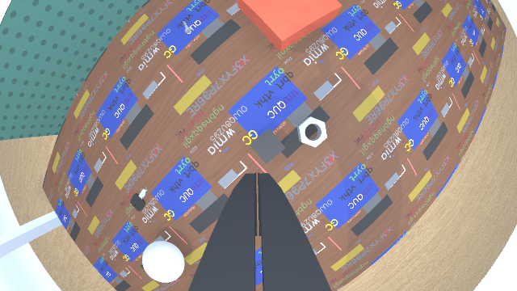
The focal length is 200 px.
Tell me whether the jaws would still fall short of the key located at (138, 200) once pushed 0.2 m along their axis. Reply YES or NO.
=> NO.
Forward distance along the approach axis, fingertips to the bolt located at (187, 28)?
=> The forward offset of the bolt located at (187, 28) from the gripper's fingertips along the gripper's pointing direction is 17.7 cm.
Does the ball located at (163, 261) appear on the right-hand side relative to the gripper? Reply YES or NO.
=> NO.
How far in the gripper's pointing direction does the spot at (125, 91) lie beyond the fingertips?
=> To be level with the spot at (125, 91), the gripper must still advance 16.3 cm.
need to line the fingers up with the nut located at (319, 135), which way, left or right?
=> To line up with the nut located at (319, 135), the gripper must shift right.
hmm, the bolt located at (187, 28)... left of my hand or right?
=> To bring the tool in line with the bolt located at (187, 28), nudge it left.
